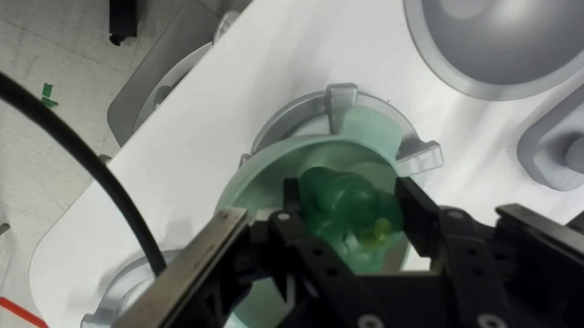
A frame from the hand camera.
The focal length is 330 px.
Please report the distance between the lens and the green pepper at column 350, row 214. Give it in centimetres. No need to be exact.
15 centimetres
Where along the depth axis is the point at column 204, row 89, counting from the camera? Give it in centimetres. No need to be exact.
22 centimetres
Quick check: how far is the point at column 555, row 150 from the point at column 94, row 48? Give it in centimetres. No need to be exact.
117 centimetres
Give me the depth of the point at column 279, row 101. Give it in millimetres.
223 millimetres
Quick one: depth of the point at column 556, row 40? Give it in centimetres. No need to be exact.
23 centimetres
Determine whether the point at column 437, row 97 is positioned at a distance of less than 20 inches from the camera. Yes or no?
yes
